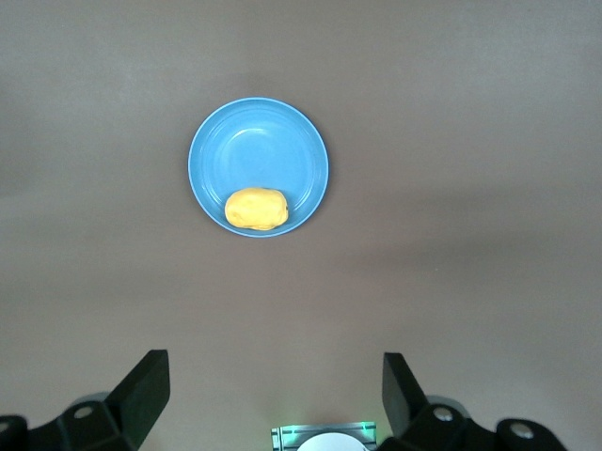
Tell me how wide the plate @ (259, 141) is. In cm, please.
20.0 centimetres wide.

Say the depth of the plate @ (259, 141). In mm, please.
About 524 millimetres from the camera.

